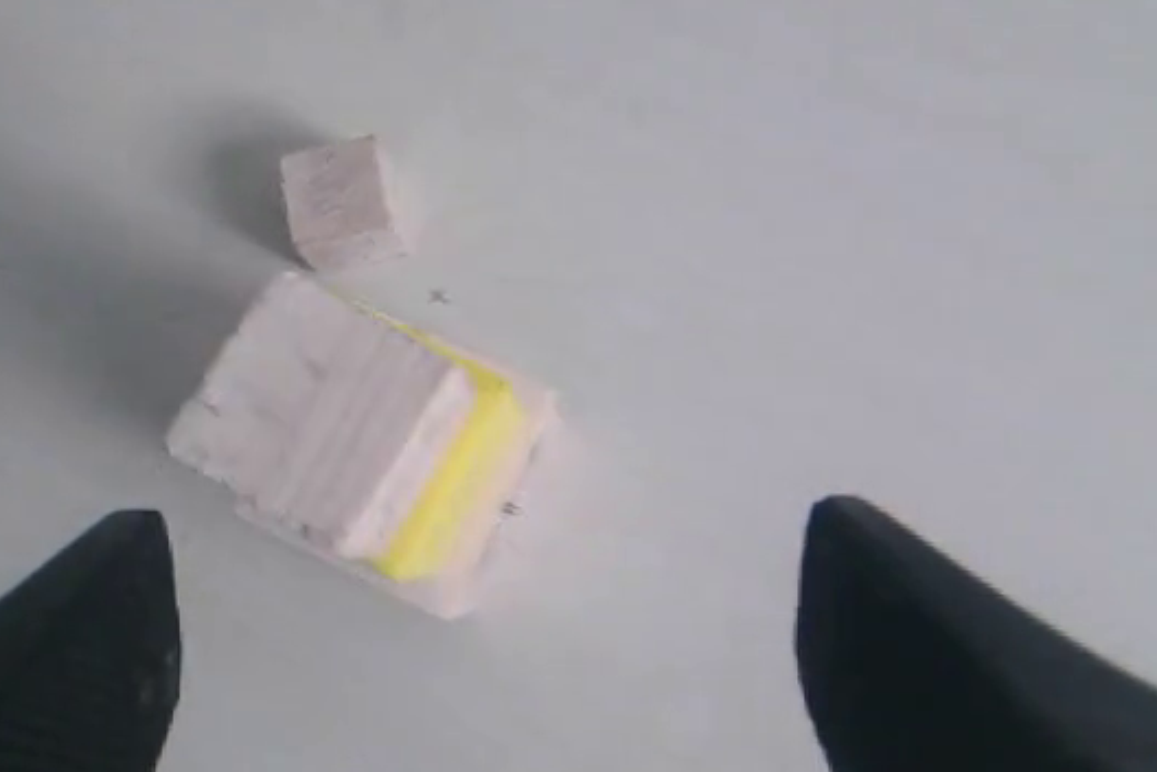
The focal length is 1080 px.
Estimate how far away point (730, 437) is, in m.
0.42
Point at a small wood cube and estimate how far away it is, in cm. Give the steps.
Pixel: (338, 187)
Endpoints: (328, 147), (356, 266)
Size in pixels = √((356 - 328)² + (266 - 147)²) = 122 px
True size ≈ 5.1 cm
Depth = focal length × true size / size in pixels = 1080 × 5.1 / 122 = 45.1 cm
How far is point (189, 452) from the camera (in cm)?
25.1
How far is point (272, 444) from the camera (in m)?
0.25
